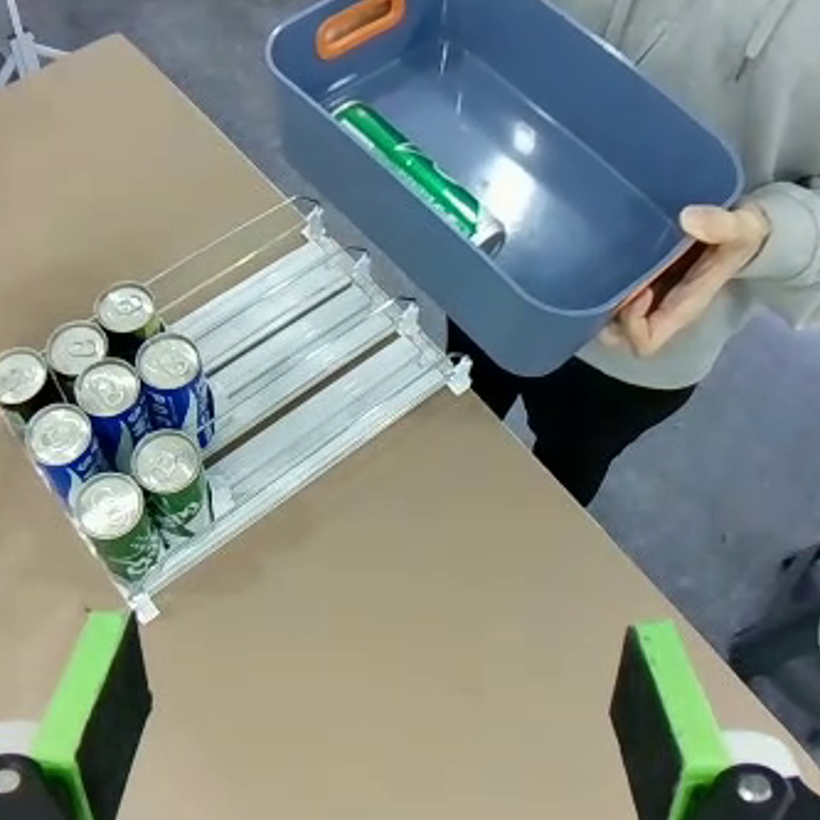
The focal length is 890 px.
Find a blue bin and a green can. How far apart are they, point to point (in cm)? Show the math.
Blue bin: at (589, 161), depth ≈ 67.5 cm
Green can: at (166, 461), depth ≈ 64.6 cm
Gap across the image ≈ 40.2 cm
Depth gap = 67.5 - 64.6 = 2.9 cm
Distance = sqrt(gap across the image^2 + depth gap^2) = sqrt(40.2^2 + 2.9^2) = 40.3 cm
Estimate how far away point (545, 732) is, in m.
0.703
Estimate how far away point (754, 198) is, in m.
0.587
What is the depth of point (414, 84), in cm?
72.2
